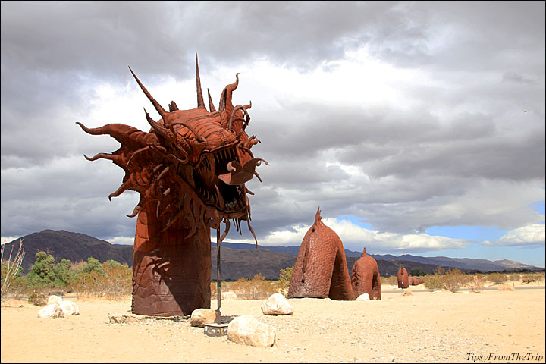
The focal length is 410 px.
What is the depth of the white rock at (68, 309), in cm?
753.3
